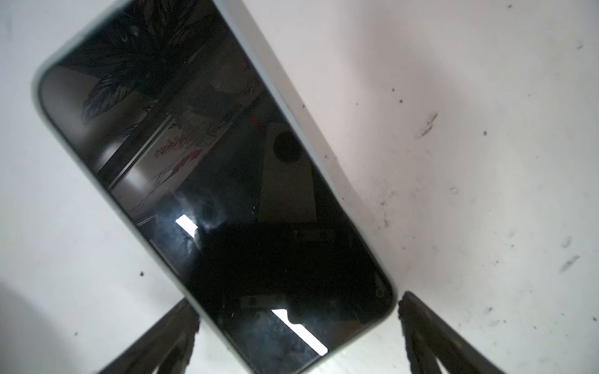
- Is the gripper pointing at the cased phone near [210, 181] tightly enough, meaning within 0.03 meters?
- No
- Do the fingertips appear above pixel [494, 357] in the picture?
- Yes
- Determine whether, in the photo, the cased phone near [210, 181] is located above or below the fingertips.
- Above
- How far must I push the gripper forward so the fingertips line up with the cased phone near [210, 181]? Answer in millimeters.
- About 16 millimeters
